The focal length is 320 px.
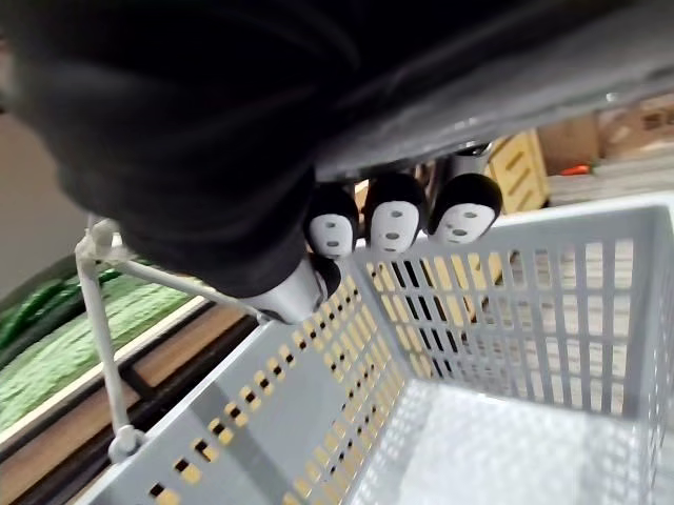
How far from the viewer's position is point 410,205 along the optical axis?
0.090 m

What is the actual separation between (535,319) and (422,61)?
25.6cm

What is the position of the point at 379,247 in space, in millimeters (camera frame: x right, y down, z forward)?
(18, -6, 110)

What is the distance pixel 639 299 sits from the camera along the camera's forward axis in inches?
7.60

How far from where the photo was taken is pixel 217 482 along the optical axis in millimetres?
208

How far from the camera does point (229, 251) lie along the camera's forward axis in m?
0.069

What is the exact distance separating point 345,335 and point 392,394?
0.323ft

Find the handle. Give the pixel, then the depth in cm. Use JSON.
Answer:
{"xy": [123, 442], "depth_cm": 18.6}

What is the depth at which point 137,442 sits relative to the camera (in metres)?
0.189

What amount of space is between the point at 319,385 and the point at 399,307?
11.3cm

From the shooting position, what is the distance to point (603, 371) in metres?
0.242

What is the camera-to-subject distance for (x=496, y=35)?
0.154 feet

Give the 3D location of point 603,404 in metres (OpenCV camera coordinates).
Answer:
(0.223, 0.114, 0.255)

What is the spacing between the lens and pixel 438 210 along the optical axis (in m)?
0.100

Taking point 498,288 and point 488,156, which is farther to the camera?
point 498,288

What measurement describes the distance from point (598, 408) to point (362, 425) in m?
0.201

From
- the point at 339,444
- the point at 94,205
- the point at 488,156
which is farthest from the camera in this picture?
the point at 339,444

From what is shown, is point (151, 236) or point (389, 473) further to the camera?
point (389, 473)
